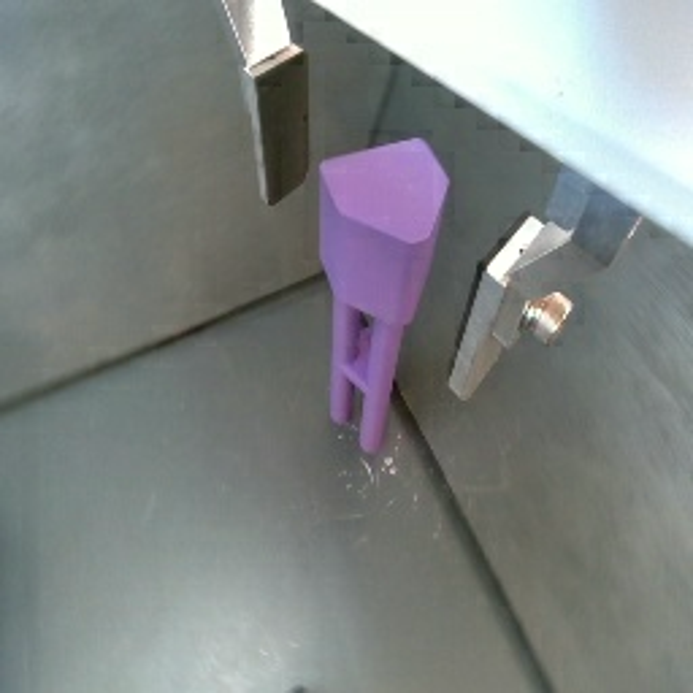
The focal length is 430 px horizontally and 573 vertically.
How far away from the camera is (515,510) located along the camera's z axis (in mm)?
244

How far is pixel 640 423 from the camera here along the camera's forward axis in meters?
0.215

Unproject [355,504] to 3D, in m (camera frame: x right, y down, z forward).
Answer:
(0.011, 0.075, 0.273)

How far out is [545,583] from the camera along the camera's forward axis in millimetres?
230

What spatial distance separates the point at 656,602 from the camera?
0.202m

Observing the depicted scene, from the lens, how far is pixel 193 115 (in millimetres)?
304

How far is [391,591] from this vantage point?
25.0 cm

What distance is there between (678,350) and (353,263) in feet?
0.551

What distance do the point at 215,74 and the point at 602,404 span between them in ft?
0.980

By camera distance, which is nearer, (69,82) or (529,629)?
(529,629)

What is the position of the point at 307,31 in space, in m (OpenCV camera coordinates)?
(-0.024, -0.183, 0.322)

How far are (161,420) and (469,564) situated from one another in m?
0.216

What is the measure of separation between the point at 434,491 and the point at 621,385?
118 mm

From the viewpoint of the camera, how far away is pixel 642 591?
20.5 cm

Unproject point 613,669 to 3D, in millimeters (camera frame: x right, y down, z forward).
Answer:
(136, 119, 208)

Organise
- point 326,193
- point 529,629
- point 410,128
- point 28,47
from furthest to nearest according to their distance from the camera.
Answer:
1. point 410,128
2. point 28,47
3. point 529,629
4. point 326,193

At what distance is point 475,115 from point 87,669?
35.2 centimetres

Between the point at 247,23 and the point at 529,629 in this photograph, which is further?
the point at 529,629

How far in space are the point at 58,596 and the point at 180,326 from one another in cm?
15.0

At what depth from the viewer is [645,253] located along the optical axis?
225 millimetres

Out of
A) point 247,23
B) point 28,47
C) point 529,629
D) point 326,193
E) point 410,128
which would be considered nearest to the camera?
point 247,23

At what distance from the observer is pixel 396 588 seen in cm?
25.1

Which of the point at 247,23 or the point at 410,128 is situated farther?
the point at 410,128
